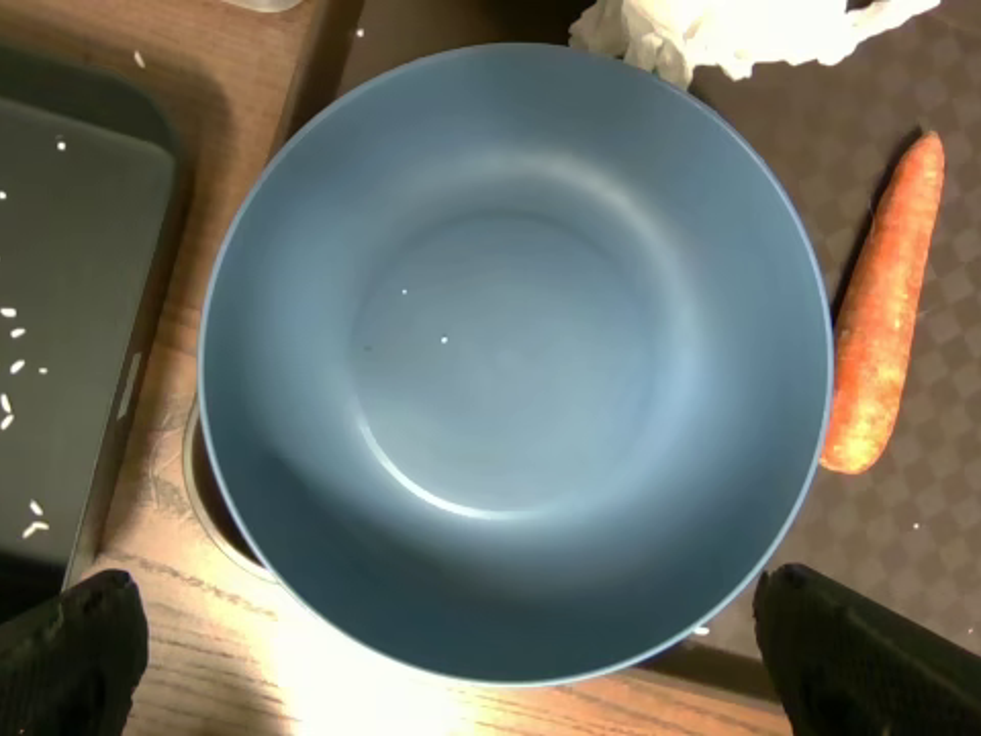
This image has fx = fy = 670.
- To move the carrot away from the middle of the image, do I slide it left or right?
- right
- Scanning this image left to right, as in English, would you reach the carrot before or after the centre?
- after
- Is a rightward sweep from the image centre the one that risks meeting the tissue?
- yes
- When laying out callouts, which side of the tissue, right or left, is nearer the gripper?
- left
